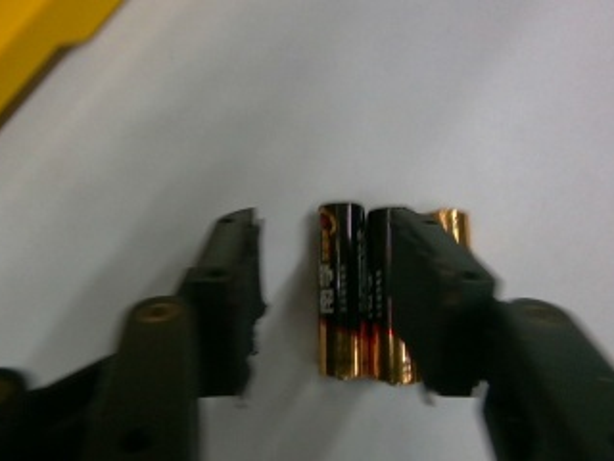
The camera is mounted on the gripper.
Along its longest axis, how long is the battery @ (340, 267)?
Approximately 4.9 centimetres.
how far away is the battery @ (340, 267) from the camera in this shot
Approximately 11.4 centimetres.
